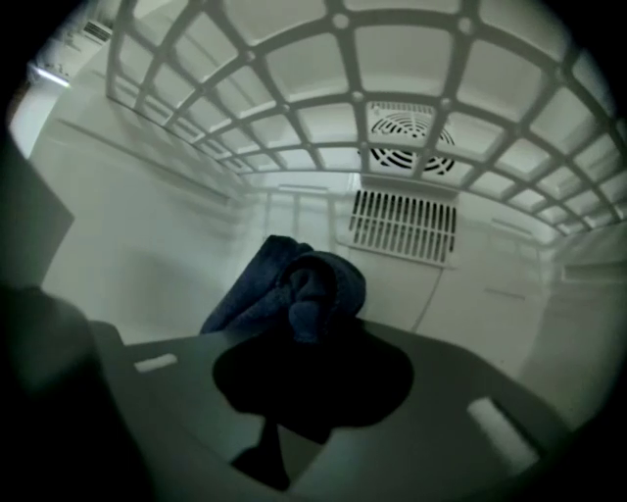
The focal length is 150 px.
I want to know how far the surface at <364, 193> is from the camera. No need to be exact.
12 cm

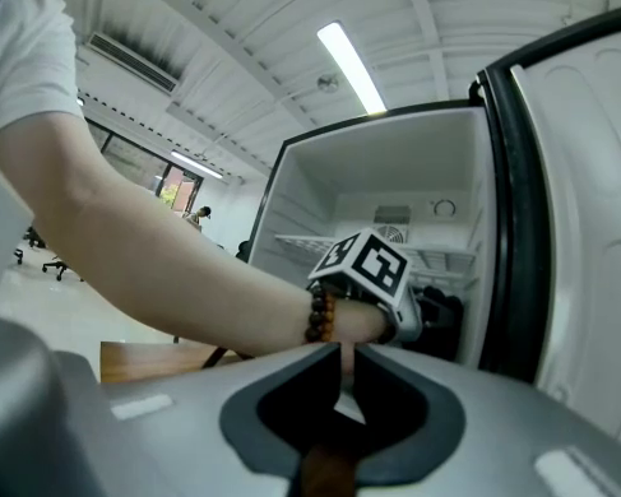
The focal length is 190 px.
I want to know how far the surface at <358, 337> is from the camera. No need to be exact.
16 cm

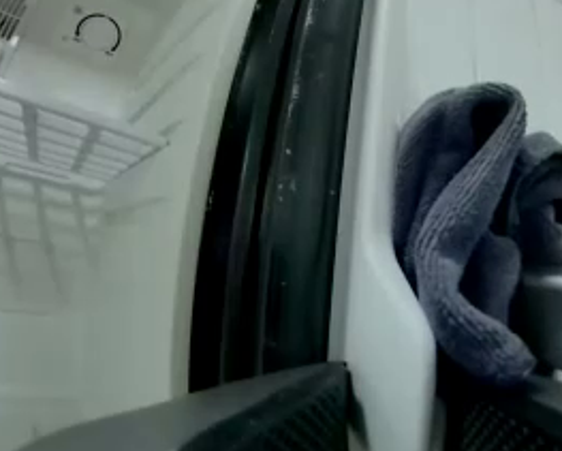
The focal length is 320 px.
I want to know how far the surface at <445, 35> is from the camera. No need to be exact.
14 cm

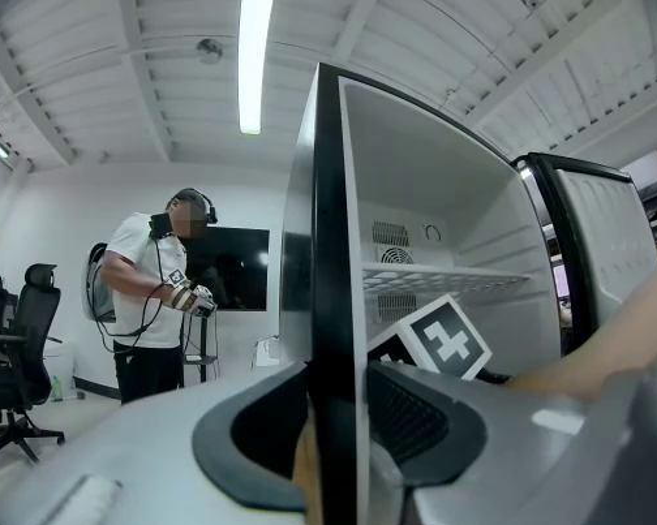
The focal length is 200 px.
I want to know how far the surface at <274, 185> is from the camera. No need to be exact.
233 cm

